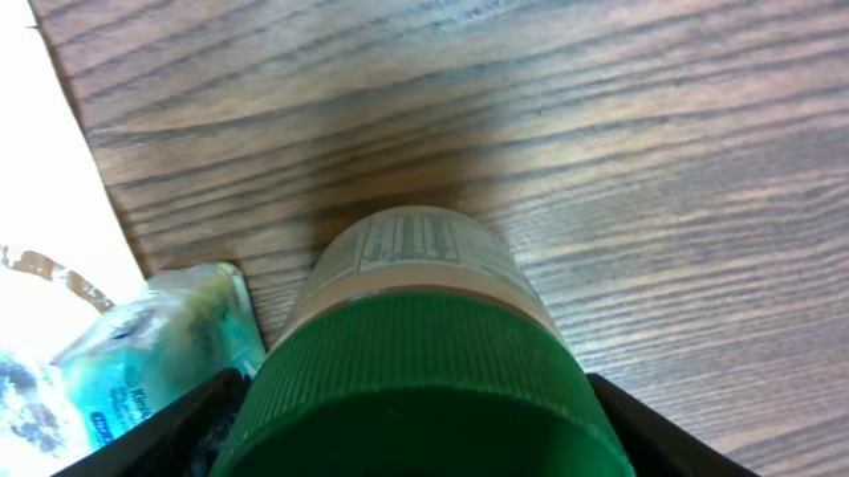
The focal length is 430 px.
Which direction along each gripper axis, and how far, to get the fingertips on the green lid?
0 mm to the right, then 30 mm up, then 29 mm back
